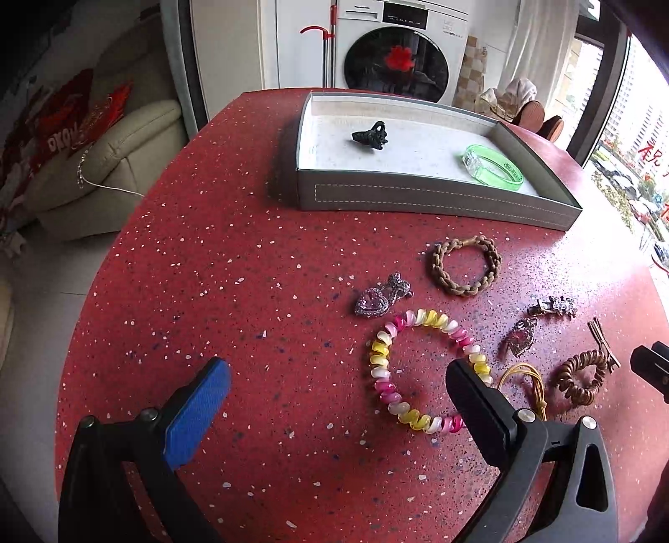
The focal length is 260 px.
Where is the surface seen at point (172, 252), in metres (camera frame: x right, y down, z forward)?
(-0.126, -0.025, 0.167)

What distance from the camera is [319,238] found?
6.82 inches

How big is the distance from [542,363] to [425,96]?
51.81 inches

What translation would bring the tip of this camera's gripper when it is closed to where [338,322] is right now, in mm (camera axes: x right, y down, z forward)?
(1, -15, 10)

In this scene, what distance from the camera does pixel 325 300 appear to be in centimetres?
14.8

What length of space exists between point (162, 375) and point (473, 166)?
0.317 metres

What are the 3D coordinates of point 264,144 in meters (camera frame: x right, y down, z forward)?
(-0.082, -0.159, 0.252)

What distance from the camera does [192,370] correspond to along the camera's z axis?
12.2cm

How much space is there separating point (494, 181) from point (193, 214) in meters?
0.283

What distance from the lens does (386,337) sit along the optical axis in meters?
0.128

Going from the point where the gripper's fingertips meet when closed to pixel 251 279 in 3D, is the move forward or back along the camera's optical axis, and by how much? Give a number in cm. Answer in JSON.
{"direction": "forward", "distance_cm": 2.4}

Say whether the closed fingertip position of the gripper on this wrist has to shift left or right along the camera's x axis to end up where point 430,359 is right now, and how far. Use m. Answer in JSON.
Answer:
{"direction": "right", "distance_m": 0.051}

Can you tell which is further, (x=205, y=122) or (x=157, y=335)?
(x=205, y=122)

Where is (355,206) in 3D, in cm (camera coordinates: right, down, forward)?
(1.3, -5.9, 18.5)

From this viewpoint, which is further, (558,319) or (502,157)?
(502,157)

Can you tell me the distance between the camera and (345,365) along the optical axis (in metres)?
0.128

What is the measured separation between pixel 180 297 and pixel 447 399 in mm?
172

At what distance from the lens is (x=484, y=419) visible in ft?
0.232

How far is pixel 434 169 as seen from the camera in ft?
0.735

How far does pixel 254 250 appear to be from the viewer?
16.7 centimetres

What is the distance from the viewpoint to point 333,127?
0.269 metres

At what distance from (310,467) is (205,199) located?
21.7 cm

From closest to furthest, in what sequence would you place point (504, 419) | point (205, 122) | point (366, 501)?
point (504, 419)
point (366, 501)
point (205, 122)

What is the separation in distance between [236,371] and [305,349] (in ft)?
0.128

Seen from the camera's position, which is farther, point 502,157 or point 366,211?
point 502,157

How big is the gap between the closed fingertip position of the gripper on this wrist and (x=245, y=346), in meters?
0.050

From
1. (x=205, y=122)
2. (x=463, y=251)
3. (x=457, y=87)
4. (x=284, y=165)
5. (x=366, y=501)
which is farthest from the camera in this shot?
(x=457, y=87)
